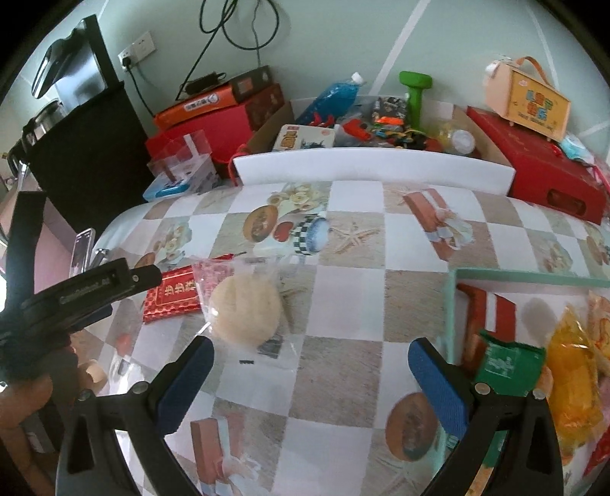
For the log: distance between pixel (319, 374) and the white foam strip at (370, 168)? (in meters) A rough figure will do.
About 0.25 meters.

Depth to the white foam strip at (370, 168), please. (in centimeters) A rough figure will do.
About 27 centimeters.

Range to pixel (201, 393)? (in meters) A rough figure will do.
About 0.16 meters.

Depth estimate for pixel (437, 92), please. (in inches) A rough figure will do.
About 14 inches.

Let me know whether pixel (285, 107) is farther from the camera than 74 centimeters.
No.

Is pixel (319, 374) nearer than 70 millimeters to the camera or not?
No.

